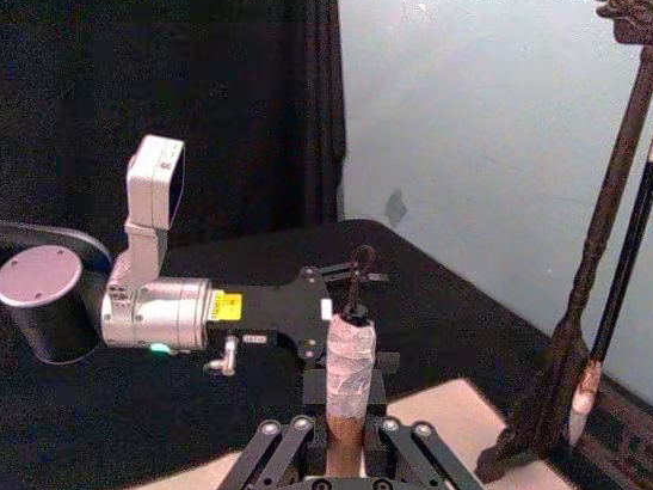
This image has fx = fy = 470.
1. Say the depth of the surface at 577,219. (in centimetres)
50.6 centimetres
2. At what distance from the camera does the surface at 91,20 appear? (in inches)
28.4 inches
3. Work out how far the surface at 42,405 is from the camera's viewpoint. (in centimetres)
46.5 centimetres
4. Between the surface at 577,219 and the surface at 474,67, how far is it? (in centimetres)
23.4 centimetres
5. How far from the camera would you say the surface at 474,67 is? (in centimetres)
59.8 centimetres
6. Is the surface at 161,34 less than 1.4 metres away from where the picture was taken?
Yes
